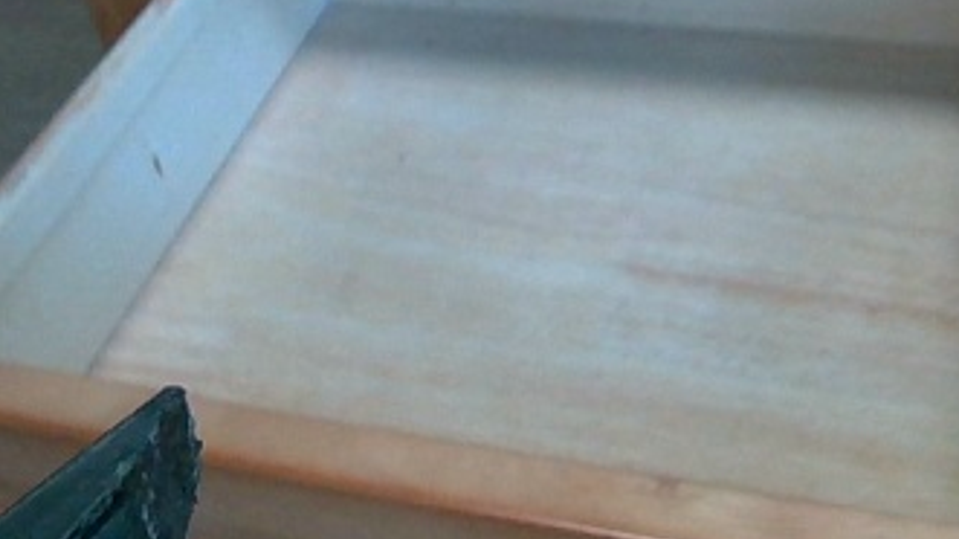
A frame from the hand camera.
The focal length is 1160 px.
Input: you're the gripper. is the drawer @ 679,302 less than 20 cm from your fingertips?
Output: no
